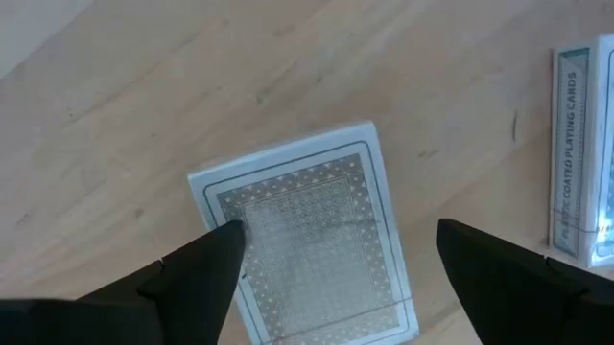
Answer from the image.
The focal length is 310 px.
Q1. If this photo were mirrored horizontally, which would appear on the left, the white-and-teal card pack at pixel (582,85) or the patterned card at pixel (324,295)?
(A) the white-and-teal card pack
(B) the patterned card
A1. A

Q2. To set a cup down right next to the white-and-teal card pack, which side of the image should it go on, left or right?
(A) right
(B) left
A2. A

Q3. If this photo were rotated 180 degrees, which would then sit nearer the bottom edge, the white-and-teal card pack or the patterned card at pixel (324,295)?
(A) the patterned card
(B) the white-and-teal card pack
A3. B

